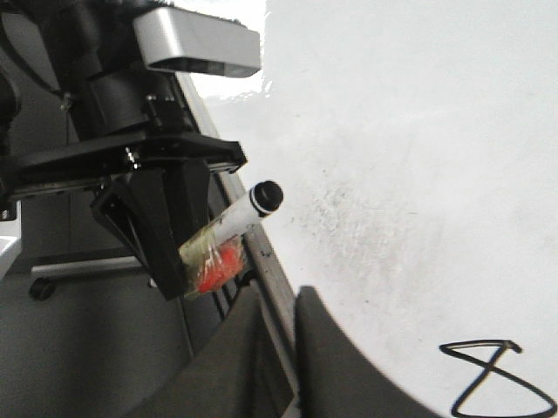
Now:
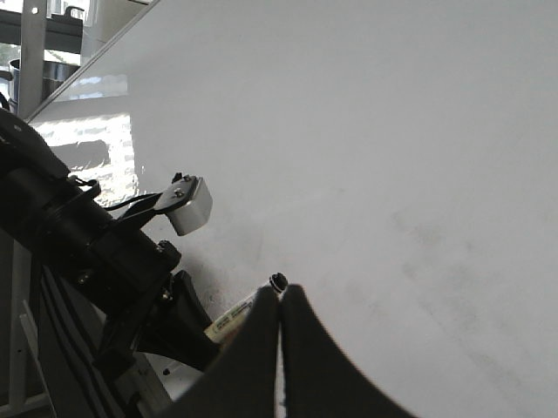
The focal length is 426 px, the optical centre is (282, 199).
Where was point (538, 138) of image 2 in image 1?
out of view
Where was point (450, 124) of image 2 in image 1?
out of view
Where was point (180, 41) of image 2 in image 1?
out of view
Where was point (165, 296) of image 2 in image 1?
moved
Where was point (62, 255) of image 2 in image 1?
moved
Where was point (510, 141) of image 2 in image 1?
out of view
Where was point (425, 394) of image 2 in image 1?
out of view
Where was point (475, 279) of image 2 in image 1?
out of view
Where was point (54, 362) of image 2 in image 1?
hidden
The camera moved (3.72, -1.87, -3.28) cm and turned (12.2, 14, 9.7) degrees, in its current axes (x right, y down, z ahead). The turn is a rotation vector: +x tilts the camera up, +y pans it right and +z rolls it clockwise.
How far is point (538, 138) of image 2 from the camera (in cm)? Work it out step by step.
In image 1: out of view, so can't triangulate
Depth by eye ≈ 35.1 cm
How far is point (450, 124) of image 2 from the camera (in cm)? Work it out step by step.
In image 1: out of view, so can't triangulate
Depth by eye ≈ 39.6 cm
